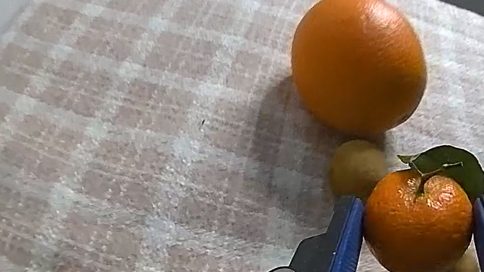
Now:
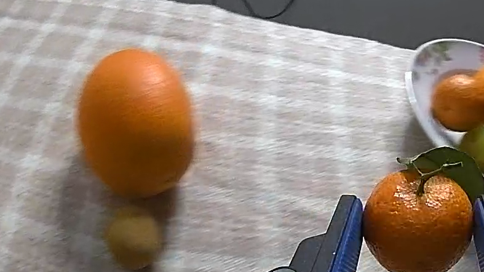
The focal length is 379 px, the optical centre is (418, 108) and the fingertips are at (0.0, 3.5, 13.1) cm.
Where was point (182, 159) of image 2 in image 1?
[414, 101]
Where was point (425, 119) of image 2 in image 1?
out of view
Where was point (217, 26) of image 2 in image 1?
out of view
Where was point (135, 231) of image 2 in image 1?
[375, 164]
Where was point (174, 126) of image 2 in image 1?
[413, 71]
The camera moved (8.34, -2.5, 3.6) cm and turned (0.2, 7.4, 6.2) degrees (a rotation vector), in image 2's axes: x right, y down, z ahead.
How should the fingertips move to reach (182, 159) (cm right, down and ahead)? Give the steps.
In image 1: (414, 101)
Lens distortion: too large to triangulate
Estimated depth ≈ 14.9 cm
Right of the camera ≈ -10.9 cm
Down from the camera ≈ 2.4 cm
From the fingertips = (right, down, depth) − fingertips = (-10.9, 2.4, 14.9) − (0.0, 3.5, 13.1) = (-10.9, -1.1, 1.8) cm
If I closed now, would that point be between the fingertips? no
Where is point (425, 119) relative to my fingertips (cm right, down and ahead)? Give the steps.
In image 1: out of view, so can't triangulate
Estimated depth ≈ 23.9 cm
Right of the camera = (x − centre x) × depth ÷ focal length = (425 − 418) × 23.9 ÷ 379 = 0.4 cm
Down from the camera = (y − centre y) × depth ÷ focal length = (119 − 108) × 23.9 ÷ 379 = 0.7 cm
From the fingertips = (right, down, depth) − fingertips = (0.4, 0.7, 23.9) − (0.0, 3.5, 13.1) = (0.4, -2.8, 10.8) cm
If I closed now, would that point be between the fingertips? no
